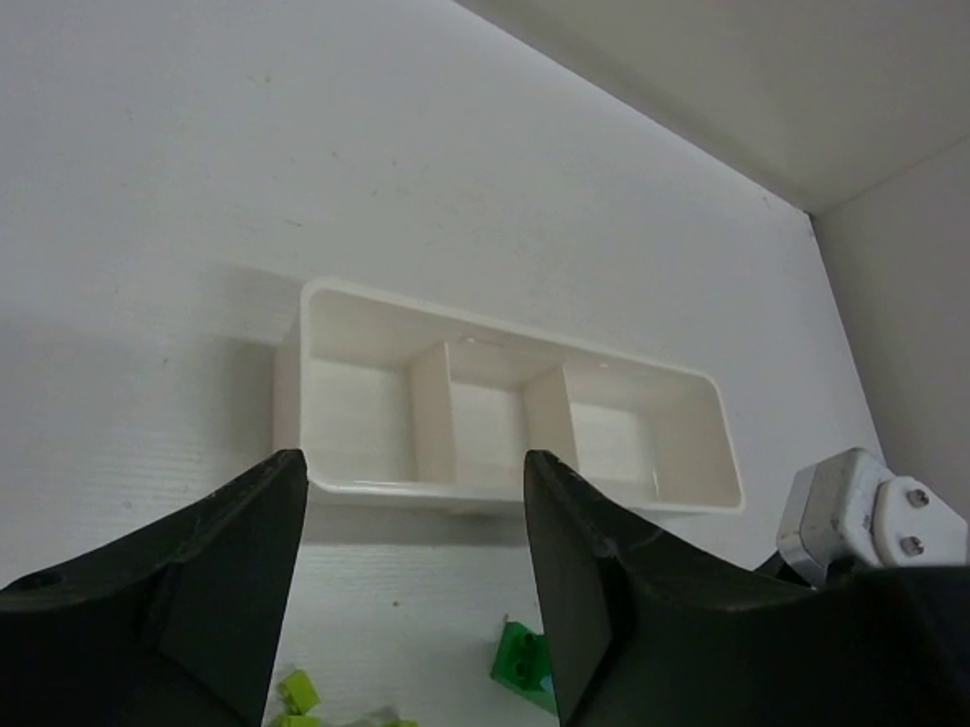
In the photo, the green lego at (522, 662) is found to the right of the gripper.
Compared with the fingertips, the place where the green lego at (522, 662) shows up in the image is lower.
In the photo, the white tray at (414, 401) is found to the left of the gripper.
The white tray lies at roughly 360 millimeters from the camera.
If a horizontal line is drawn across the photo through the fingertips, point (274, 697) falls below it.
